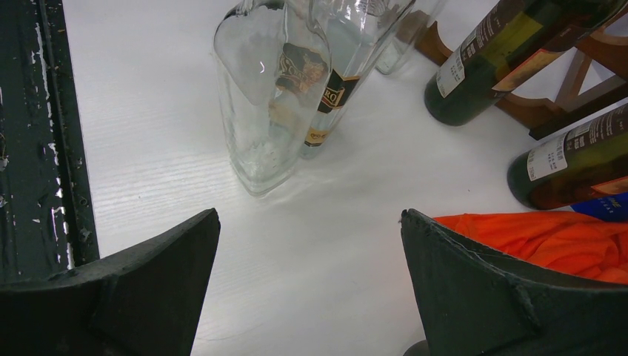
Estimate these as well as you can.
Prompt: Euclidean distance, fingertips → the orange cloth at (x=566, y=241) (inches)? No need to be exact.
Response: Looks like 13 in.

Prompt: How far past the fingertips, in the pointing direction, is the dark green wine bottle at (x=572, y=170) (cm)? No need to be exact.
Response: Something like 12 cm.

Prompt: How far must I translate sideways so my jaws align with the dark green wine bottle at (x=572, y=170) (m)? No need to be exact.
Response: I'd say 0.26 m right.

